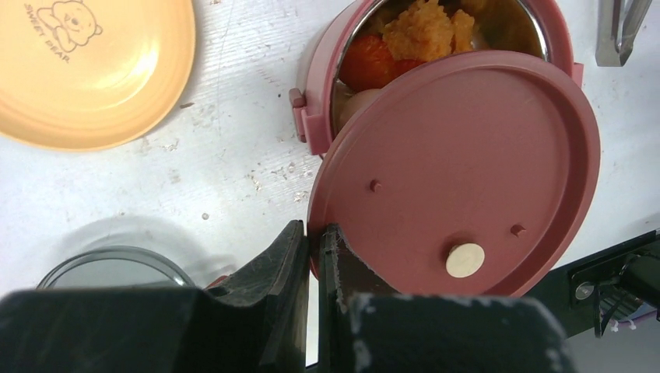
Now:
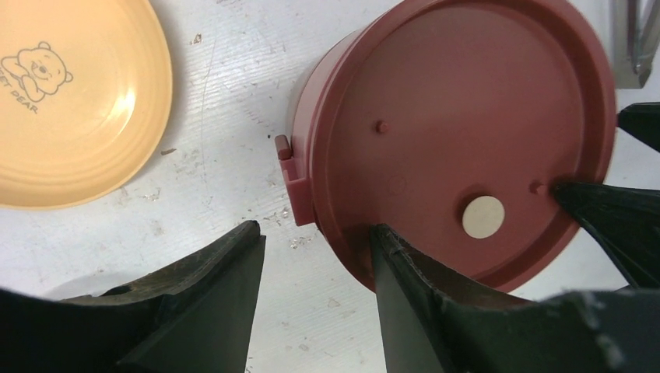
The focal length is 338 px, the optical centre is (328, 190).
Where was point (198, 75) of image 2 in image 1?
[217, 34]
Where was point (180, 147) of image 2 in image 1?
[198, 101]
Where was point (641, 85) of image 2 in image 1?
[622, 63]
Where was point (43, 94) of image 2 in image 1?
[75, 45]
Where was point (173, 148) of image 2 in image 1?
[192, 102]
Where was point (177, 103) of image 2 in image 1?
[197, 60]
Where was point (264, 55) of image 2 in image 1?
[277, 18]
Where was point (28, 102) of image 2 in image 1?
[61, 52]
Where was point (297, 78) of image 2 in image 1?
[307, 41]
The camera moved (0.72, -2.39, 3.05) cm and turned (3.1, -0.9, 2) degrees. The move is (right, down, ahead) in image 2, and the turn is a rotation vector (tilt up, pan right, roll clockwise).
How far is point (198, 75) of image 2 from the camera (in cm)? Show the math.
Match in image 1: (217, 34)
Lens distortion: small
Without the rotation = (217, 34) rotated by (-3.1, 0.9, -2) degrees = (220, 60)
Parallax in x = 220 - 198 = 22 px
Pixels from centre = 220 - 328 = -108 px
Depth = (focal length * move right - pixels from centre * move ahead) / parallax = (338 * 0.72 - (-108) * 3.05) / 22 = (243.36 - (-329.4)) / 22 = 572.76 / 22 = 26.0 cm
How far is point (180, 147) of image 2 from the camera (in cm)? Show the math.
Match in image 1: (198, 101)
Lens distortion: small
Without the rotation = (198, 101) rotated by (-3.1, 0.9, -2) degrees = (203, 125)
Parallax in x = 203 - 180 = 23 px
Pixels from centre = 203 - 328 = -125 px
Depth = (focal length * move right - pixels from centre * move ahead) / parallax = (338 * 0.72 - (-125) * 3.05) / 23 = (243.36 - (-381.25)) / 23 = 624.61 / 23 = 27.2 cm
